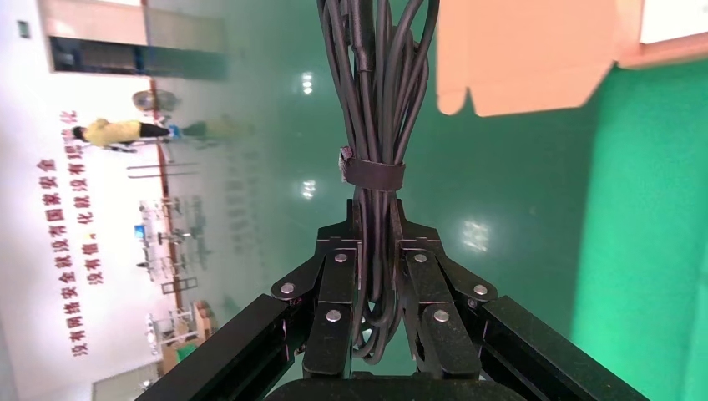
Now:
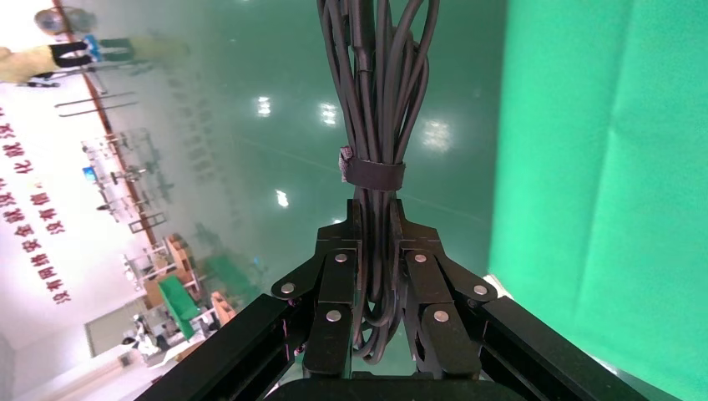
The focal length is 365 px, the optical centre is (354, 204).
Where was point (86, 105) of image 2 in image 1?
[153, 170]
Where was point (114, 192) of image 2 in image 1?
[156, 252]
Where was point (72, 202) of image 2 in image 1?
[117, 255]
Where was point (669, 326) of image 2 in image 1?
out of view
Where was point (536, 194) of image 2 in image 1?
[612, 330]
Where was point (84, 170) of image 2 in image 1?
[135, 228]
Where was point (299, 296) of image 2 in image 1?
on the gripper
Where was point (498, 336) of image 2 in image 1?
on the gripper
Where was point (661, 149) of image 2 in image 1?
out of view
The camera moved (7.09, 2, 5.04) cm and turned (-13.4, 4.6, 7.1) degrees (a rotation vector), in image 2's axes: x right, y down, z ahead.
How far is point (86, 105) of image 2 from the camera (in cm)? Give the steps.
Same point in image 1: (153, 170)
Lens distortion: small
Corrected for the turn = (153, 170) rotated by (13.4, -4.6, -7.1) degrees = (94, 107)
Disparity in x = 94 - 86 = 8 px, too small to triangulate
Estimated depth: about 417.5 cm
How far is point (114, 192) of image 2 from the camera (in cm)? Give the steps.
Same point in image 1: (156, 252)
Lens distortion: small
Corrected for the turn = (156, 252) rotated by (13.4, -4.6, -7.1) degrees = (121, 194)
Disparity in x = 121 - 114 = 7 px, too small to triangulate
Estimated depth: about 436.1 cm
